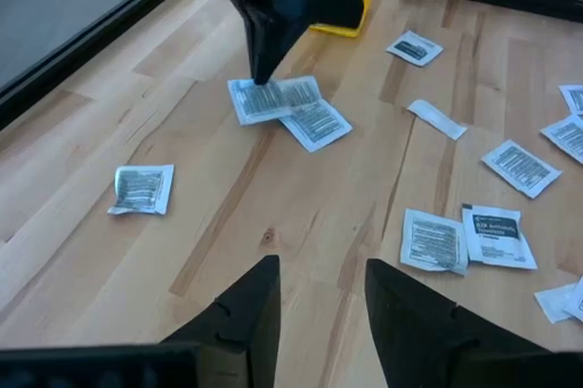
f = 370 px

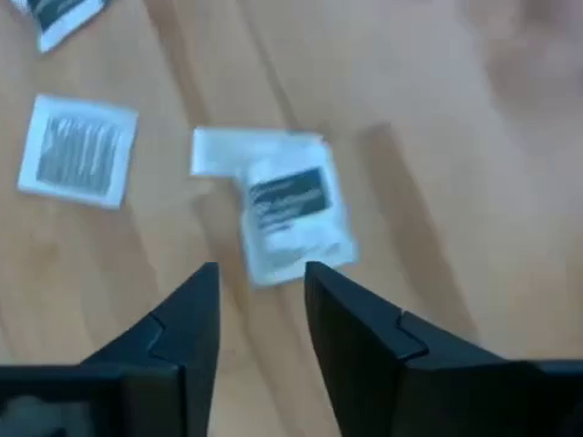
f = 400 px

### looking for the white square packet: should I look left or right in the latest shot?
Left.

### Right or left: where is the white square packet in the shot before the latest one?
Right.

